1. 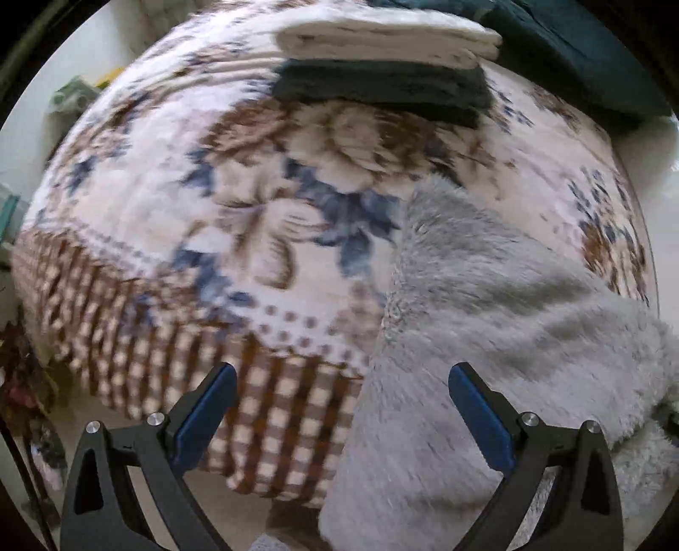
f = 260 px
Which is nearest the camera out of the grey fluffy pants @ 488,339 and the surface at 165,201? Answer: the grey fluffy pants @ 488,339
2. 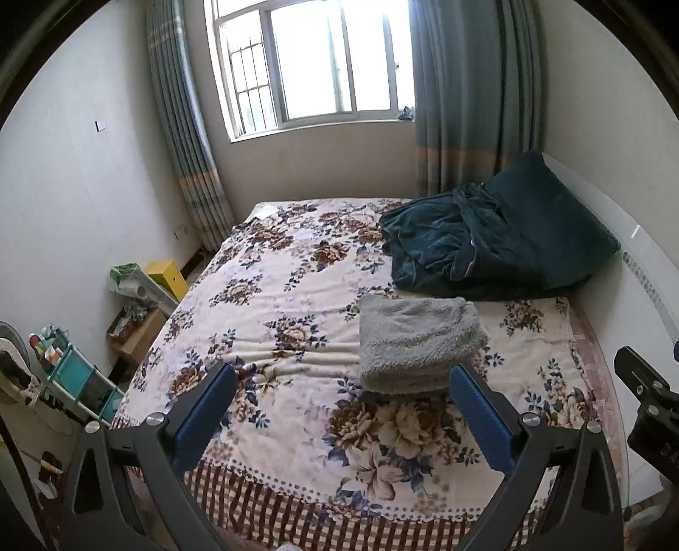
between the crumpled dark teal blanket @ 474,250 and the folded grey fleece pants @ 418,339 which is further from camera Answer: the crumpled dark teal blanket
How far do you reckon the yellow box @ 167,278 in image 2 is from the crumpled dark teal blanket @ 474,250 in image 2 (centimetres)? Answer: 196.9 cm
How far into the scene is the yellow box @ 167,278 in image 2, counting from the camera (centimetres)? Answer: 162.7 cm
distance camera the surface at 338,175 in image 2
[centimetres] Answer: 182.2 cm
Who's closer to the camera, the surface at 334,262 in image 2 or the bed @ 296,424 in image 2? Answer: the bed @ 296,424 in image 2
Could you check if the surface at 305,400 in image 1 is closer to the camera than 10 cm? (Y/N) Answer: N
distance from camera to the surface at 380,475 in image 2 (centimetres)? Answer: 54.4 cm
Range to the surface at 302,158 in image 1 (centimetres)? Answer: 29.0 cm
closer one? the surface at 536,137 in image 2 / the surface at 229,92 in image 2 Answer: the surface at 536,137 in image 2
